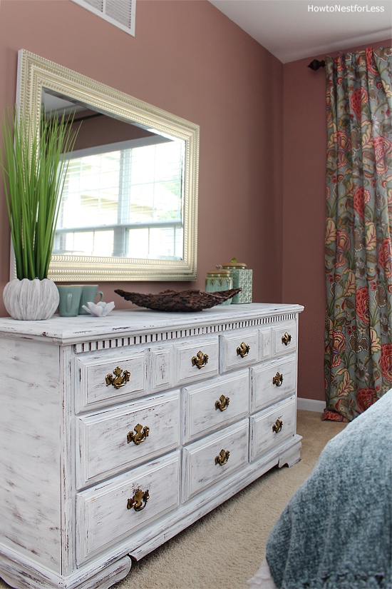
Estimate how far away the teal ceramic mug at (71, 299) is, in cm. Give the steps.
Edge pixels: (69, 285), (69, 317)
Real span ≈ 11.5 cm
Span in pixels = 317 − 285 = 32 px
Focal length ≈ 500 px
Depth = focal length × real span / span in pixels = 500 × 11.5 / 32 = 179.7 cm
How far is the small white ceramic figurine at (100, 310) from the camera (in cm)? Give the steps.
Edge pixels: (82, 307), (114, 305)
Real span ≈ 11.9 cm
Span in pixels = √((114 − 82)² + (307 − 305)²) = 32 px
Depth = focal length × real span / span in pixels = 500 × 11.9 / 32 = 185.9 cm
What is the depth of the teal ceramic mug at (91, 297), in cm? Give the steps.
Edge pixels: (87, 285), (87, 314)
Real span ≈ 11.3 cm
Span in pixels = 314 − 285 = 29 px
Depth = focal length × real span / span in pixels = 500 × 11.3 / 29 = 194.8 cm
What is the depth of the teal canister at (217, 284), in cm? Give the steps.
Edge pixels: (221, 265), (221, 305)
Real span ≈ 20.7 cm
Span in pixels = 305 − 265 = 40 px
Depth = focal length × real span / span in pixels = 500 × 20.7 / 40 = 258.8 cm
